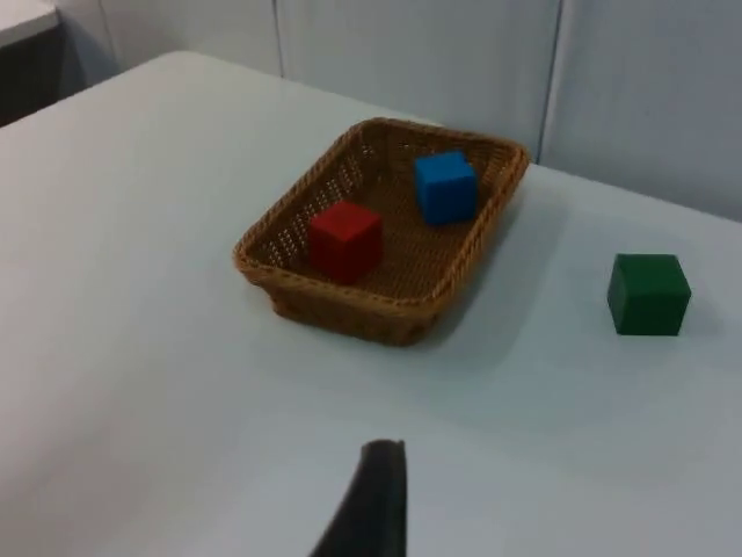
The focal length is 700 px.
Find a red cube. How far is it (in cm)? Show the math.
Location: (346, 240)
Edges: (308, 242), (382, 242)
Size in the image = 382 − 308 = 74 px
Real size ≈ 6.6 cm
Depth = focal length × real size ÷ size in the image = 700 × 6.6 ÷ 74 = 62.4 cm
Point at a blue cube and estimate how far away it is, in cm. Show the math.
Location: (446, 187)
Edges: (440, 153), (453, 223)
Size in the image = √((453 − 440)² + (223 − 153)²) = 71 px
Real size ≈ 7.0 cm
Depth = focal length × real size ÷ size in the image = 700 × 7.0 ÷ 71 = 69.0 cm
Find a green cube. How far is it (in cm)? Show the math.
Location: (648, 294)
Edges: (608, 295), (690, 295)
Size in the image = 690 − 608 = 82 px
Real size ≈ 6.9 cm
Depth = focal length × real size ÷ size in the image = 700 × 6.9 ÷ 82 = 58.9 cm
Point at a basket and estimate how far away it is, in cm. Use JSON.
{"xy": [349, 315], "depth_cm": 57.2}
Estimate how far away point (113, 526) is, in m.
0.474
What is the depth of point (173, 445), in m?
0.523
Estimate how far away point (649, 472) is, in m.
0.490
